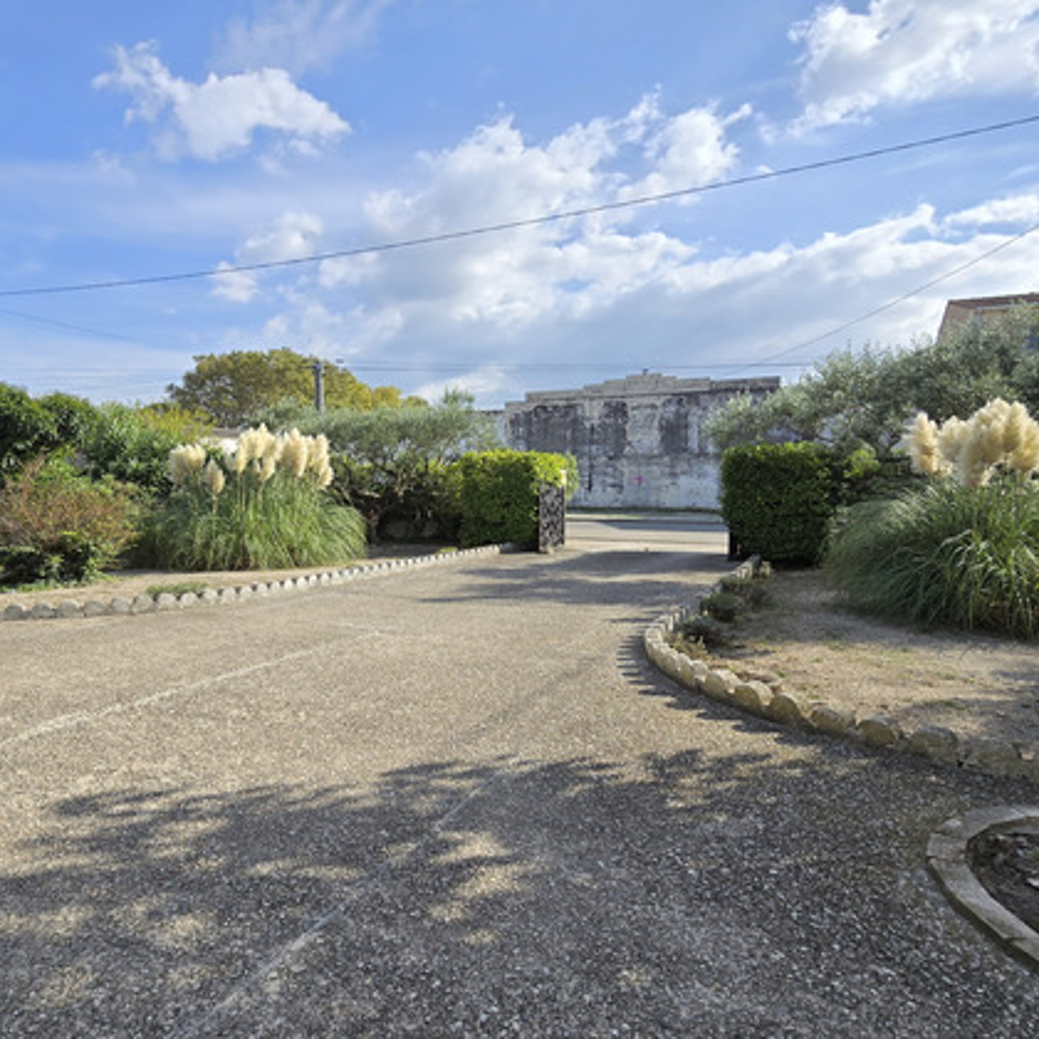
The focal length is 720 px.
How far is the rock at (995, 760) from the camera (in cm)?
304.9
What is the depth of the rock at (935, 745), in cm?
316.8
